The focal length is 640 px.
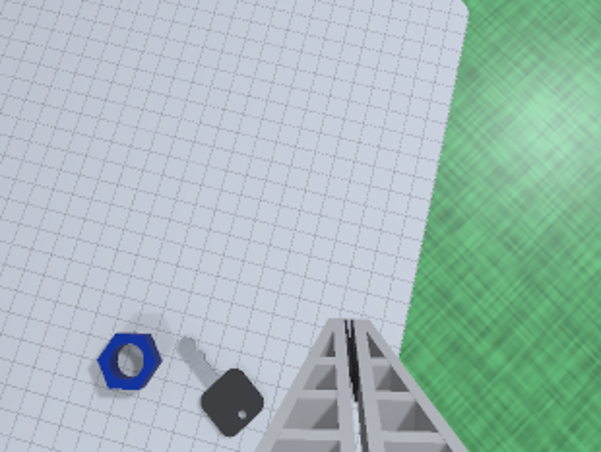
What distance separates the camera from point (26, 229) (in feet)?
1.14

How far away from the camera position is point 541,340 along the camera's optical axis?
1.109 feet

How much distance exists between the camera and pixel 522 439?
0.33m

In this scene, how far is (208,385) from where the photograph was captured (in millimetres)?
334

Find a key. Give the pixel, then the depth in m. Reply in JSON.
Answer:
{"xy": [223, 392], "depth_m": 0.333}

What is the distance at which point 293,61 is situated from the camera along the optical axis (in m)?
0.36

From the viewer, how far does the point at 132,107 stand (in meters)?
0.35

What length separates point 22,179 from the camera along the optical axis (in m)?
0.35

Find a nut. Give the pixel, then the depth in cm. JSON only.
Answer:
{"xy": [111, 361], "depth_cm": 32.8}

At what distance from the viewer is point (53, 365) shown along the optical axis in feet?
1.11

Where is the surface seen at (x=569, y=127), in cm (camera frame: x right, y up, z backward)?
(15.0, 5.7, -35.1)
